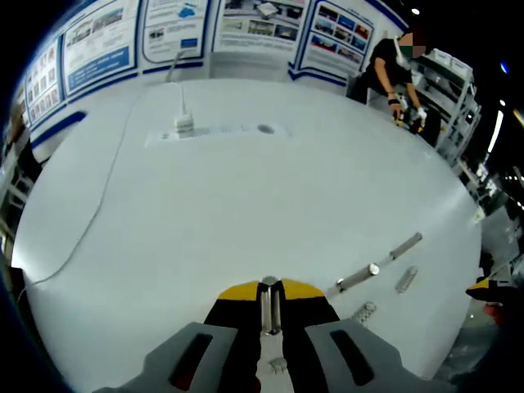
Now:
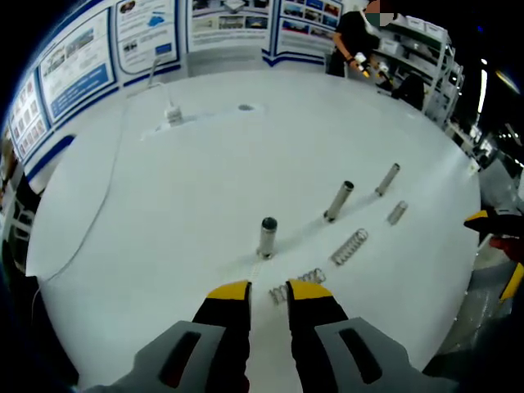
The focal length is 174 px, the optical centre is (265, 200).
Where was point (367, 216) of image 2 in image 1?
[377, 284]
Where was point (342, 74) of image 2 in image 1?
[364, 101]
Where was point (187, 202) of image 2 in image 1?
[186, 247]
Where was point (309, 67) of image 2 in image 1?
[330, 87]
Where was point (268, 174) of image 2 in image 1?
[283, 226]
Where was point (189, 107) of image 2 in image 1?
[204, 115]
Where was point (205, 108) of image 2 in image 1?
[221, 120]
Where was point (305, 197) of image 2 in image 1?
[320, 260]
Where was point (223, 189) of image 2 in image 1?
[230, 238]
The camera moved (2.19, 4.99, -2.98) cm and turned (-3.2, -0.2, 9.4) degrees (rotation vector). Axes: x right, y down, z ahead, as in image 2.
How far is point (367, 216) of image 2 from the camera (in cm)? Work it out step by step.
Match in image 1: (377, 284)
Lens distortion: too large to triangulate
Depth by eye ≈ 20.1 cm
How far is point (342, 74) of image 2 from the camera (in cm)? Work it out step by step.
Match in image 1: (364, 101)
Lens distortion: too large to triangulate
Depth by eye ≈ 101.4 cm
